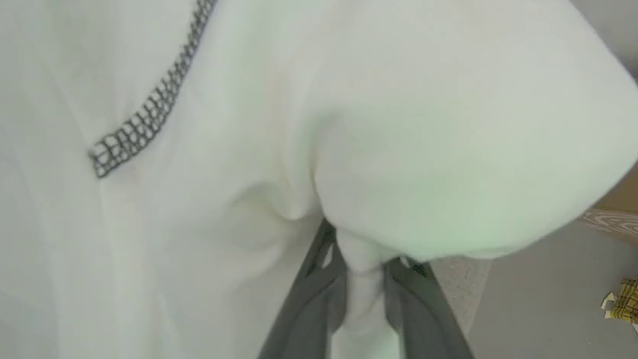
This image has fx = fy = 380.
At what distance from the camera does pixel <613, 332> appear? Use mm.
941 mm
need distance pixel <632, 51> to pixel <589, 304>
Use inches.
25.0 in
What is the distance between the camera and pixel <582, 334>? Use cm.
87.7 cm
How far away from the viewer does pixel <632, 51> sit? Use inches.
24.8 in
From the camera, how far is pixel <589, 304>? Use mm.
884 mm
